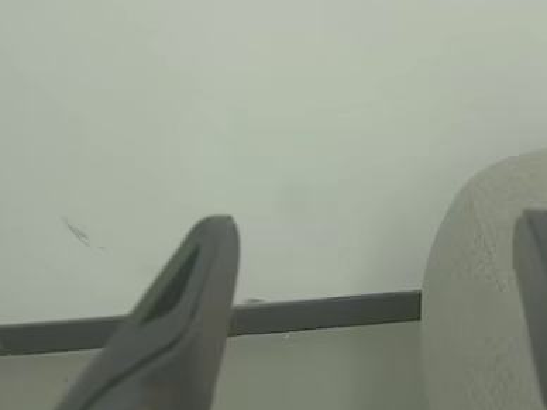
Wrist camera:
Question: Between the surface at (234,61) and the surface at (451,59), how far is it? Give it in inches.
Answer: Somewhere around 9.2 inches.

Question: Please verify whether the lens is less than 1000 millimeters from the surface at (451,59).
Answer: Yep.

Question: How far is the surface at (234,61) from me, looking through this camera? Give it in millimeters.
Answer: Looks like 763 millimeters.

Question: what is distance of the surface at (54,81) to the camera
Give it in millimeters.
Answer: It's 792 millimeters away.

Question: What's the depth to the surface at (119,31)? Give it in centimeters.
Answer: About 75.8 centimeters.

